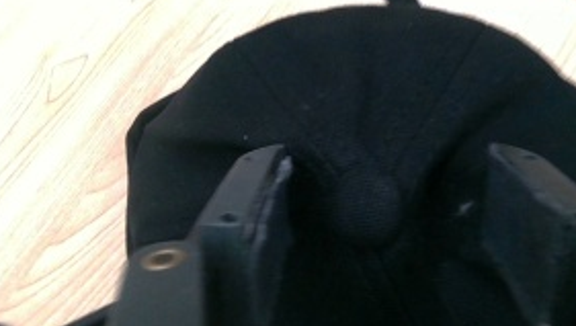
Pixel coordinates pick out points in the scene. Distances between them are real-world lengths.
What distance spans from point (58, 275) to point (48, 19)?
0.457ft

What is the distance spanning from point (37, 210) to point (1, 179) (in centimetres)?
2.8

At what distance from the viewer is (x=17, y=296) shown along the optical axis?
9.11 inches

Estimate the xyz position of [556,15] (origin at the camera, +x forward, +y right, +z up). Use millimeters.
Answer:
(201, 131, 72)

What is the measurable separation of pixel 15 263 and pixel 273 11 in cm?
17.9

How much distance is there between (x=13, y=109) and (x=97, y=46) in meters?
0.055

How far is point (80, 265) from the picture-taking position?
0.227m

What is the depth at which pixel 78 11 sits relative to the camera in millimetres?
258

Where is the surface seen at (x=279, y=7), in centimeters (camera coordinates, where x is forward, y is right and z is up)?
(23.3, -0.4, 8.1)

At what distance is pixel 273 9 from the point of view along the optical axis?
0.765 ft

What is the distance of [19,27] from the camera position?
0.263 metres

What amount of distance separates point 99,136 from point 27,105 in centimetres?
4.7

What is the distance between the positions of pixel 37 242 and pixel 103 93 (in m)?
0.081

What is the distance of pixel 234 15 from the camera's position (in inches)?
9.34

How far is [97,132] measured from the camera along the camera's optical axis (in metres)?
0.240

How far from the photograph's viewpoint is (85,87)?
0.247 meters

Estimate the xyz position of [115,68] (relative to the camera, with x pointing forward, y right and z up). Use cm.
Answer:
(24.5, -8.9, 5.0)

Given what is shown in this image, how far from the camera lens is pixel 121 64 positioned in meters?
0.245
